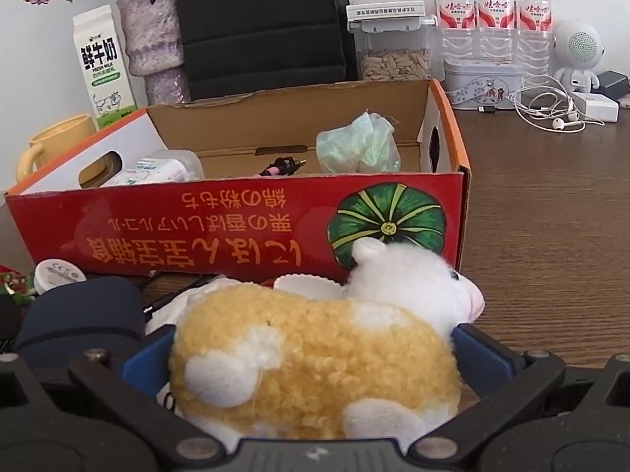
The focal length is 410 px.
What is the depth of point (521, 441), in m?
0.05
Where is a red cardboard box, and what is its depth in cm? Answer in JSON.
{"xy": [247, 226], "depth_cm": 21.5}
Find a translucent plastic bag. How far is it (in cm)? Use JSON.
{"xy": [365, 148], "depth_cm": 28.6}
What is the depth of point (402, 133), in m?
0.40
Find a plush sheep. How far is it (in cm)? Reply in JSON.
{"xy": [262, 362], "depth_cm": 10.6}
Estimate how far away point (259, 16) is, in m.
0.52
